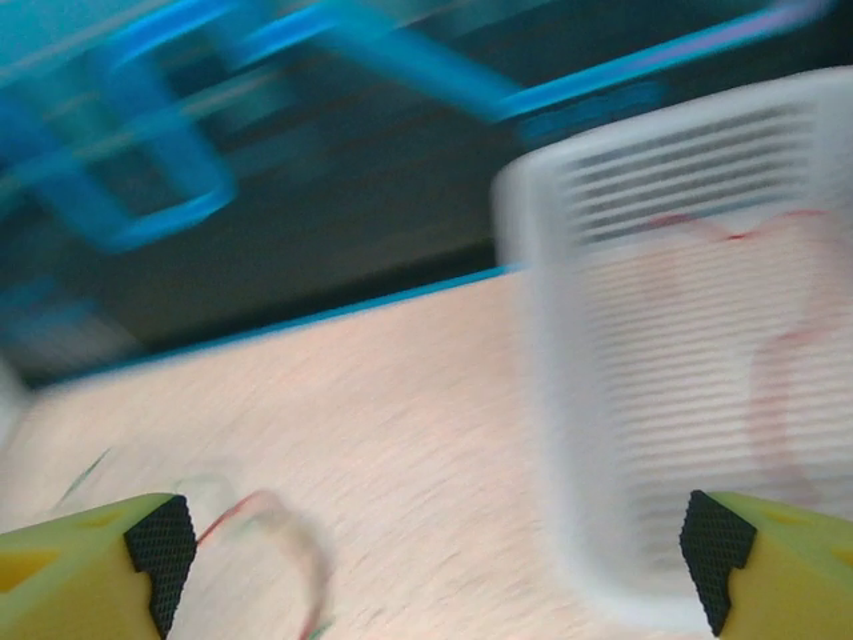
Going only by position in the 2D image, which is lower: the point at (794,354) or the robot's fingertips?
the robot's fingertips
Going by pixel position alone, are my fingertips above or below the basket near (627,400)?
below
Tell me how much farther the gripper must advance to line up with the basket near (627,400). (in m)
0.243m
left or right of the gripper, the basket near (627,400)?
right
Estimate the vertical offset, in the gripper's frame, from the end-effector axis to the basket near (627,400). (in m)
0.141m down
